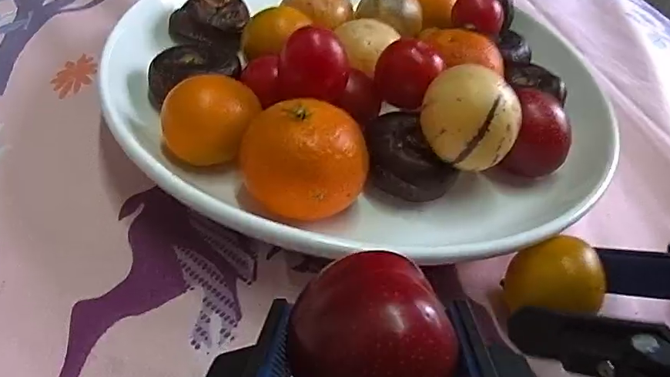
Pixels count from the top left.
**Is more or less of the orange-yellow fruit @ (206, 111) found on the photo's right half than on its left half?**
less

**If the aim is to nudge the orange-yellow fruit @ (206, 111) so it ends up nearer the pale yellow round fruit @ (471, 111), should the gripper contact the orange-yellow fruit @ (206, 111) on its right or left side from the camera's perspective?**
left

